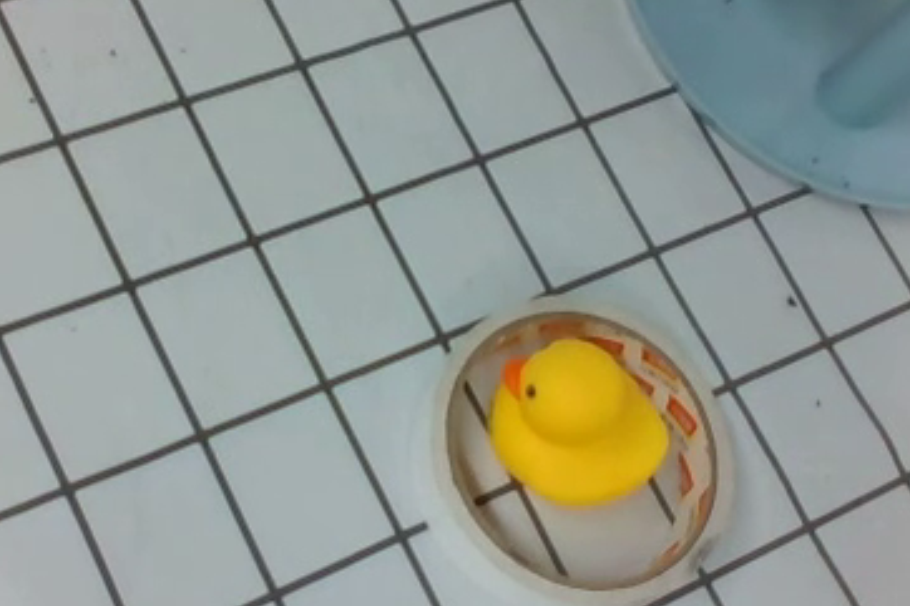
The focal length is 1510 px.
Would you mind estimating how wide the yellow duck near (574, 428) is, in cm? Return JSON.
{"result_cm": 4}
